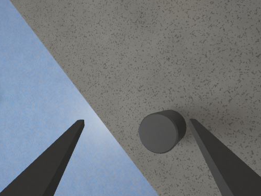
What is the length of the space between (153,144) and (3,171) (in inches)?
61.79

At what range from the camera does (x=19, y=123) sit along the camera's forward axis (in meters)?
1.295

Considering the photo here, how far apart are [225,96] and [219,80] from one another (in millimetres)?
14

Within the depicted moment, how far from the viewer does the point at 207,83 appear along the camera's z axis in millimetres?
180

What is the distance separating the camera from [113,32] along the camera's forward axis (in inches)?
8.68

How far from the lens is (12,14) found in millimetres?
1323

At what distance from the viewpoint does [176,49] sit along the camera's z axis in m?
0.192

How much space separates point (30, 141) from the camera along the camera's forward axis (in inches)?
49.33

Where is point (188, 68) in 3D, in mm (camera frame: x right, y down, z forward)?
(55, -28, 187)

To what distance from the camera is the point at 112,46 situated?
0.726 feet

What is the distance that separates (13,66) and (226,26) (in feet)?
4.733

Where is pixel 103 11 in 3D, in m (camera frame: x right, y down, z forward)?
(-0.031, -0.099, 0.226)

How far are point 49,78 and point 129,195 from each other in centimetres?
79.0

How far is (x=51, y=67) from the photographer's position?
1.180m

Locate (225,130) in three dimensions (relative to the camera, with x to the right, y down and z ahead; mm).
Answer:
(83, 28, 175)

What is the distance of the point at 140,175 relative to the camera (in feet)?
3.105
